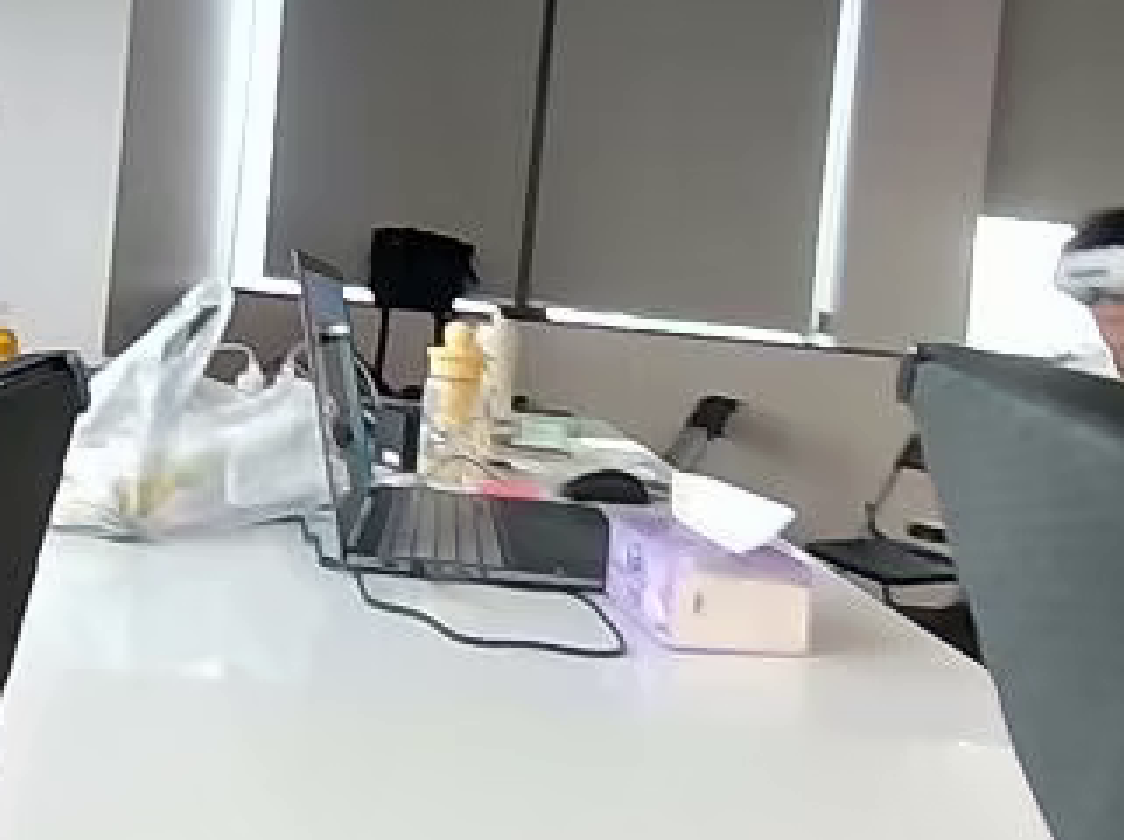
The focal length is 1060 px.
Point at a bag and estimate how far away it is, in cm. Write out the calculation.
Location: (180, 449)
Opposite edges: (164, 319), (194, 527)
Size in the image = sqrt((194 - 164)^2 + (527 - 319)^2) = 210 px
Actual size: about 17.2 cm
Distance = focal length * actual size / size in the image = 1060 * 17.2 / 210 = 86.8 cm
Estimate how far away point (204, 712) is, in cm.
52.3
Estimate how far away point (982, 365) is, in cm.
9.0
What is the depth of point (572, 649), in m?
0.651
